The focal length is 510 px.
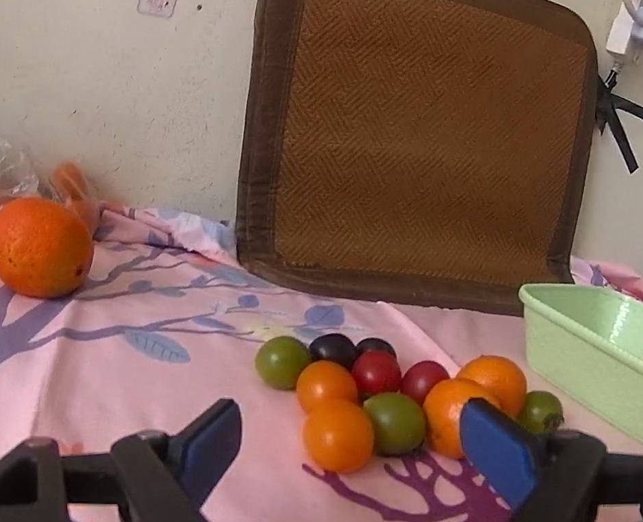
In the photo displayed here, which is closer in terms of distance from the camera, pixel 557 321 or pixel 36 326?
pixel 36 326

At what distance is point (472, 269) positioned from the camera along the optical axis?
531mm

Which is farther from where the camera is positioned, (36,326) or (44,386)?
(36,326)

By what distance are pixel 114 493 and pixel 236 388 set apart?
0.552ft

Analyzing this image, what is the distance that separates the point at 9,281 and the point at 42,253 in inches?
1.31

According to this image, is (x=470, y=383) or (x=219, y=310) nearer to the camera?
(x=470, y=383)

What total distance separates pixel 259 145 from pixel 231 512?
353mm

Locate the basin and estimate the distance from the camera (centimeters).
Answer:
(617, 326), 41.7 centimeters

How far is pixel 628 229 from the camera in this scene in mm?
622

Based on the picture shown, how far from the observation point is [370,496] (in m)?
0.196

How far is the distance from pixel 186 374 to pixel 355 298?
205 millimetres

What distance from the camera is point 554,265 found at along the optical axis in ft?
1.865

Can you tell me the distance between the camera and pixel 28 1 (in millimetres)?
367

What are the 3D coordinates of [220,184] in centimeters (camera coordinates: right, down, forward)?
(-9.6, -7.3, 47.8)

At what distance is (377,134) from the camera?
480 millimetres

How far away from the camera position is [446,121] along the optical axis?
1.605ft

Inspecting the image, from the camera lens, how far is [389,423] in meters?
0.218

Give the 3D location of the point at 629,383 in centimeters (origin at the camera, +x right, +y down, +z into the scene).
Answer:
(19.0, 7.4, 26.8)
